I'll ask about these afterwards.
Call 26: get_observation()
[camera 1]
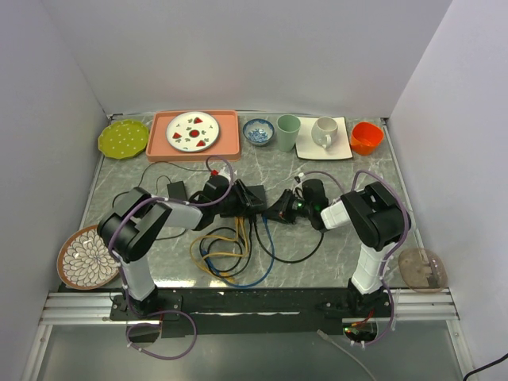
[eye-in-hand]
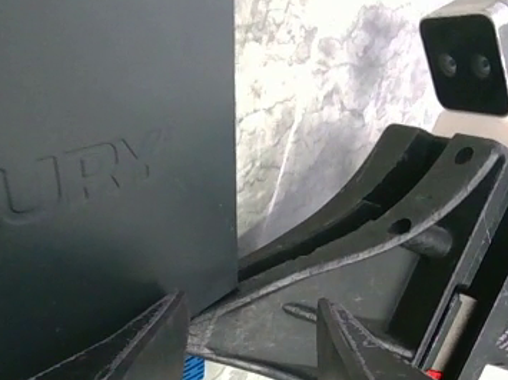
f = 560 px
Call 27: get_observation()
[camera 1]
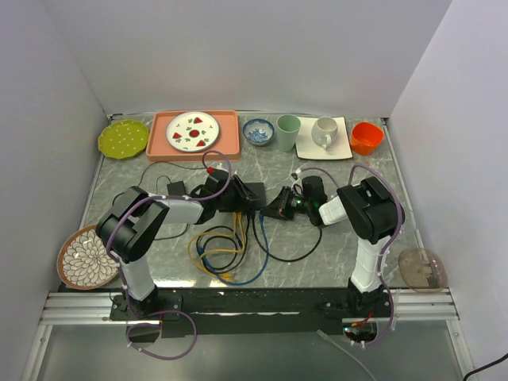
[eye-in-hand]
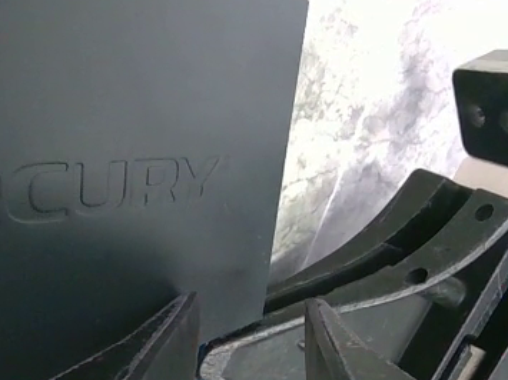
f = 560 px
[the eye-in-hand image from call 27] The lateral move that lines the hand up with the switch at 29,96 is 3.8 centimetres to the left.
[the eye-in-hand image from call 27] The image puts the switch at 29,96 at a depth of 10.2 centimetres.
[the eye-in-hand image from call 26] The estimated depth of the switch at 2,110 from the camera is 9.8 centimetres.
